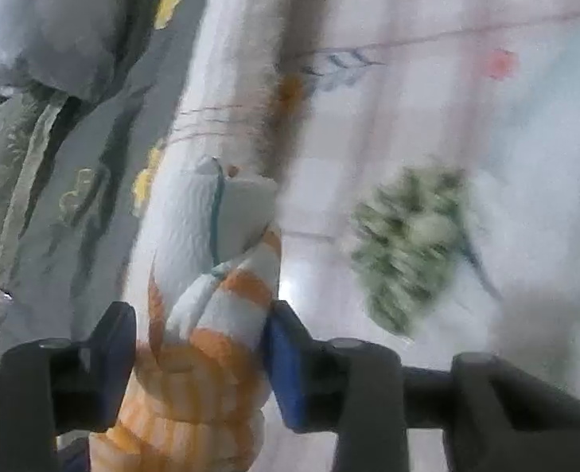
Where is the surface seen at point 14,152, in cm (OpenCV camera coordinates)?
(-35.1, -10.5, 70.1)

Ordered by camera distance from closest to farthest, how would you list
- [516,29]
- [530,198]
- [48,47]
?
[530,198] → [516,29] → [48,47]

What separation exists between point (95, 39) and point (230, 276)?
599 millimetres

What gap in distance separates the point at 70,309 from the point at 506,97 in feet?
1.284

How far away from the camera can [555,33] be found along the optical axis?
0.315 meters

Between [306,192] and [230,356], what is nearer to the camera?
[230,356]

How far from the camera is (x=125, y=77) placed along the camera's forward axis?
2.101ft

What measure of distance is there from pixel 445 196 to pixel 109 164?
338 mm

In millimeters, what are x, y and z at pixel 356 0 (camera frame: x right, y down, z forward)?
(56, -184, 444)

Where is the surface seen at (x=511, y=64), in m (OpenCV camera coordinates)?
(0.137, -0.099, 0.333)

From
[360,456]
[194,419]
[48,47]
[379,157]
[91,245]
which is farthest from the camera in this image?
[48,47]

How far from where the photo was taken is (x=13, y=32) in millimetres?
596

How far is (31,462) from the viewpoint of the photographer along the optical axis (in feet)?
0.199

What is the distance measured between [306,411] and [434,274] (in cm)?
22.0

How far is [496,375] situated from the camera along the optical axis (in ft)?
0.286

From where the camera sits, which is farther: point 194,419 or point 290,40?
point 290,40

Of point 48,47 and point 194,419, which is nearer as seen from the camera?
point 194,419

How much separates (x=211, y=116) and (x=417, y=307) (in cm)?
21.4

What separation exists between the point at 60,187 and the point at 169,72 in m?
0.205

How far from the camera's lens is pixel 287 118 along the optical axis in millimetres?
455

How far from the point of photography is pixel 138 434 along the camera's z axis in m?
0.117

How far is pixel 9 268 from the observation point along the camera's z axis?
2.187 feet

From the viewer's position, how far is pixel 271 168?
44.9 centimetres
